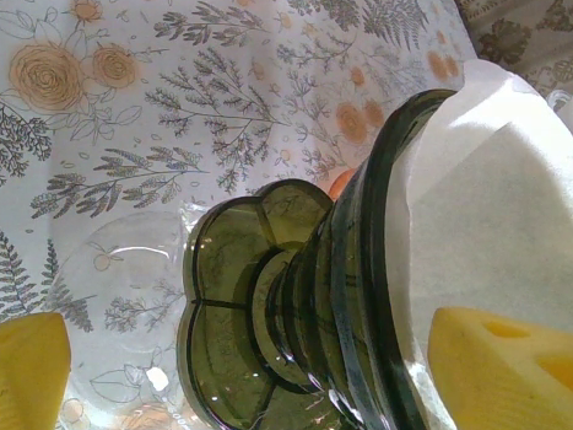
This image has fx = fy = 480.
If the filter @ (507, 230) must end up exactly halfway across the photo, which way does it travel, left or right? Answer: left
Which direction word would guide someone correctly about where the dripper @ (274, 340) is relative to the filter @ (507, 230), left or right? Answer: left
